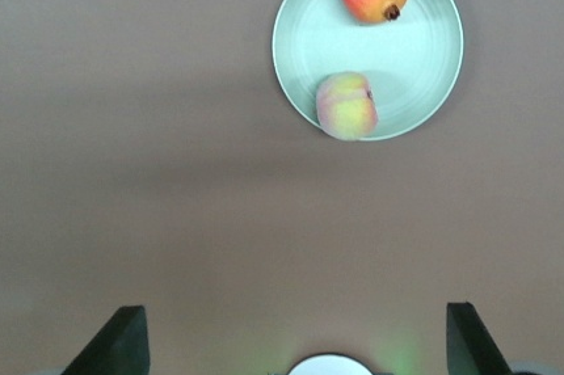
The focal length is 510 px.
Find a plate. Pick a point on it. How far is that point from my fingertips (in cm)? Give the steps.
Where the fingertips would meet: pixel (297, 312), depth ~ 16.4 cm
Plate: pixel (408, 57), depth ~ 61.4 cm
Forward = object depth - fingertip depth = 61.4 - 16.4 = 45.0 cm
Right of the fingertips ~ 10.4 cm
Down from the fingertips ~ -14.5 cm
Straight-line distance = sqrt(forward**2 + right**2 + down**2) = sqrt(45.0**2 + 10.4**2 + (-14.5)**2) = 48.4 cm
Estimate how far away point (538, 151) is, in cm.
63.9
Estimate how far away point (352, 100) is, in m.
0.565
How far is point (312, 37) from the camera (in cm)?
61.3
